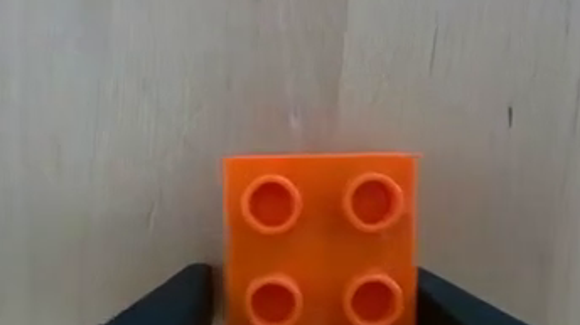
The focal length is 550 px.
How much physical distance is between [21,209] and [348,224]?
0.064 meters

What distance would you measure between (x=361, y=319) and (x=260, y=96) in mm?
46

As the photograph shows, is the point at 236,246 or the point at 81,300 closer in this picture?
the point at 236,246

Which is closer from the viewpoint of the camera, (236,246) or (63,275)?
(236,246)

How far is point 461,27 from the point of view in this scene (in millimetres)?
107

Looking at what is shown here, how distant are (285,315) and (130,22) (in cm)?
6.2

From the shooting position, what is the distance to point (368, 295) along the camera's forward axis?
0.276ft

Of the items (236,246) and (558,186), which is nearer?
(236,246)

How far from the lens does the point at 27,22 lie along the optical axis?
0.337ft

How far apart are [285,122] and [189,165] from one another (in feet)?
0.066

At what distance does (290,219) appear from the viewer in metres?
0.081

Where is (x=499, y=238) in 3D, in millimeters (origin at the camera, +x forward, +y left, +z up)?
(107, -40, -15)

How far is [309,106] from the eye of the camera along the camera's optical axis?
105 mm

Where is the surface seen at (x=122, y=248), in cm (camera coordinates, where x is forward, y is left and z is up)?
(10.4, 3.3, -1.7)

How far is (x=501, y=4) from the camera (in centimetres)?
10.7

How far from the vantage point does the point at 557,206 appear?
10.8 centimetres

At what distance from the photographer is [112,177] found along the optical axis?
0.340 ft

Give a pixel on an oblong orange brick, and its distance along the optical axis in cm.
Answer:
(319, 317), 8.3 cm
